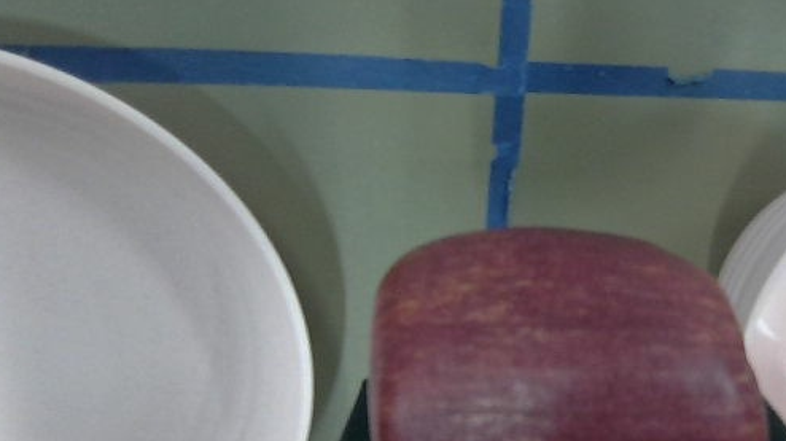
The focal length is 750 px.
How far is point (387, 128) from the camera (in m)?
0.233
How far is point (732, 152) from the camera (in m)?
0.264
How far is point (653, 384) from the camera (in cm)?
11.9
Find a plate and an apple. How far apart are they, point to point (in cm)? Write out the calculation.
Plate: at (148, 370), depth ~ 23.5 cm
Apple: at (570, 413), depth ~ 11.4 cm
Difference across the image ~ 12.3 cm
Depth difference = 23.5 - 11.4 = 12.1 cm
Distance = sqrt(difference across the image**2 + depth difference**2) = sqrt(12.3**2 + 12.1**2) = 17.3 cm
